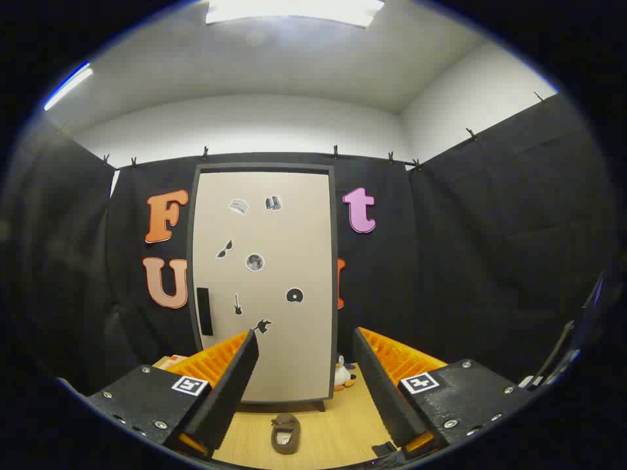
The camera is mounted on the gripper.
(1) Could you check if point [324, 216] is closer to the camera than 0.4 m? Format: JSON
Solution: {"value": false}
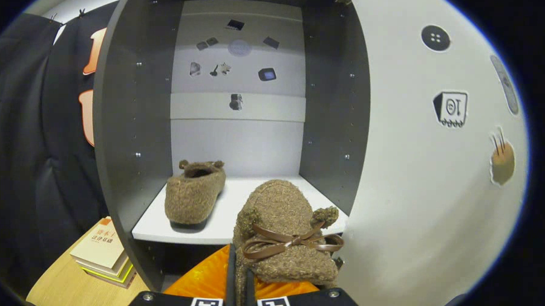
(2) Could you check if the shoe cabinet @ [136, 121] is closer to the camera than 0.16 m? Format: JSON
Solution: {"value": false}
